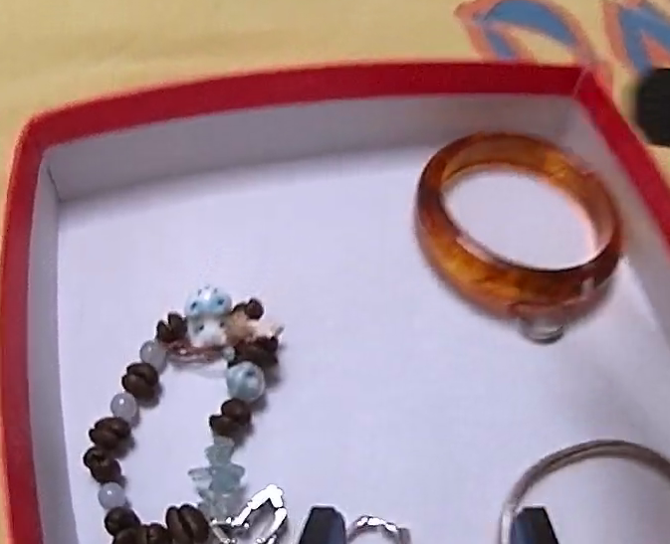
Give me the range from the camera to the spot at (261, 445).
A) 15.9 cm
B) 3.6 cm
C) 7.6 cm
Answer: A)
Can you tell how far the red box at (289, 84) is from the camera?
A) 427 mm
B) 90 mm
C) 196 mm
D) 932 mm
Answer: C)
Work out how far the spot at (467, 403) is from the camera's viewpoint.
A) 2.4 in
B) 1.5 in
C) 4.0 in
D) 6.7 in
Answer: D)
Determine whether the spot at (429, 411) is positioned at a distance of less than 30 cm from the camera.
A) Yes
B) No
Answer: A)
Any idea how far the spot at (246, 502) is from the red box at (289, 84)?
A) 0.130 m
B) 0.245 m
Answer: A)
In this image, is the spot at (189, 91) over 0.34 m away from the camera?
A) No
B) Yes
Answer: A)
